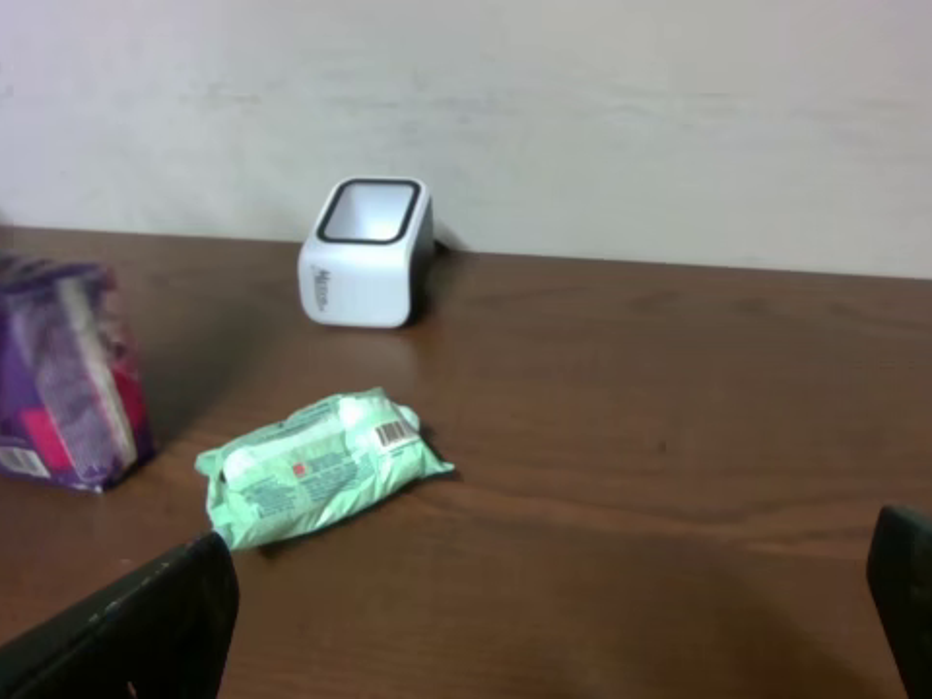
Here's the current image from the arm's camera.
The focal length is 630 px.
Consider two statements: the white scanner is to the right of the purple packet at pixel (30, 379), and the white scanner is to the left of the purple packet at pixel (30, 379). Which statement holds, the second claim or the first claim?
the first claim
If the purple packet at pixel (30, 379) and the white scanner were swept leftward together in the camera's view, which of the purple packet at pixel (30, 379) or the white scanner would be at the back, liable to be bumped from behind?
the white scanner
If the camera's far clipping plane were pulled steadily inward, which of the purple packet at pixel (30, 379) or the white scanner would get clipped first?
the white scanner
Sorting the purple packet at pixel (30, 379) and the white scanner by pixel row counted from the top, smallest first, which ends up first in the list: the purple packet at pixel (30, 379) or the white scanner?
the white scanner
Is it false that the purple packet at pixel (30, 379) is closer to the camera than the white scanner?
no
